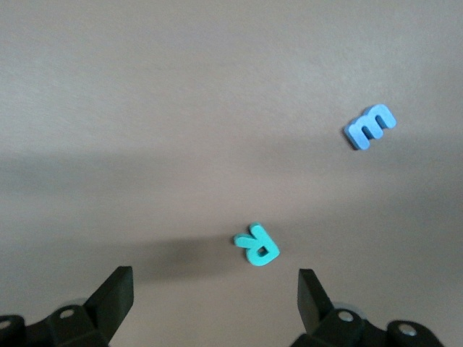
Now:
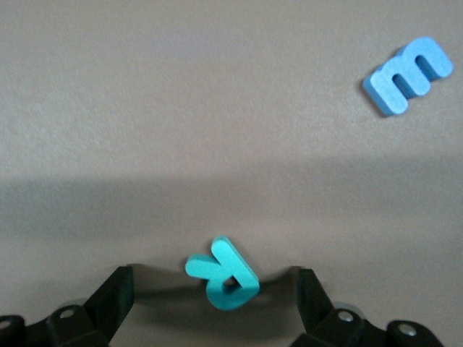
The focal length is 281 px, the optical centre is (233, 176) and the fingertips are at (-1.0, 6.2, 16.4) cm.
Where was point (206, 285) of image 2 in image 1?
[247, 251]
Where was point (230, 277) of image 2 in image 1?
[261, 247]
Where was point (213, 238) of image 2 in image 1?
[250, 223]
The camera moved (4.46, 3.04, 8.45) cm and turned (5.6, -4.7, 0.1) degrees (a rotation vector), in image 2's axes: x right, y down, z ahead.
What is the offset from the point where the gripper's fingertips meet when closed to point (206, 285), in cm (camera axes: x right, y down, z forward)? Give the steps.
In image 1: (247, 251)
Lens distortion: small
Corrected for the turn = (247, 251) rotated by (-5.6, 4.7, -0.1) degrees = (271, 282)
Shift in x = 271 - 206 = 65 px
Pixels from centre = 271 - 233 = 38 px
Depth = (focal length * move right - pixels from centre * move ahead) / shift = (281 * 4.46 - 38 * 8.45) / 65 = (1253.26 - 321.1) / 65 = 932.16 / 65 = 14.3 cm
Right of the camera = (x - centre x) * depth / focal length = (206 - 233) * 14.3 / 281 = -1.4 cm
Down from the camera = (y - centre y) * depth / focal length = (285 - 176) * 14.3 / 281 = 5.5 cm
From the fingertips = (right, down, depth) - fingertips = (-1.4, 5.5, 14.3) - (-1.0, 6.2, 16.4) = (-0.4, -0.7, -2.1) cm
Between the fingers? yes
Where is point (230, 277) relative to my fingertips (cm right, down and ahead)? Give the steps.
In image 1: (261, 247)
Lens distortion: small
Corrected for the turn = (261, 247) rotated by (-5.6, 4.7, -0.1) degrees = (286, 278)
Shift in x = 286 - 230 = 56 px
Pixels from centre = 286 - 233 = 53 px
Depth = (focal length * move right - pixels from centre * move ahead) / shift = (281 * 4.46 - 53 * 8.45) / 56 = (1253.26 - 447.85) / 56 = 805.41 / 56 = 14.4 cm
Right of the camera = (x - centre x) * depth / focal length = (230 - 233) * 14.4 / 281 = -0.2 cm
Down from the camera = (y - centre y) * depth / focal length = (277 - 176) * 14.4 / 281 = 5.2 cm
From the fingertips = (right, down, depth) - fingertips = (-0.2, 5.2, 14.4) - (-1.0, 6.2, 16.4) = (0.8, -1.0, -2.0) cm
Between the fingers? maybe
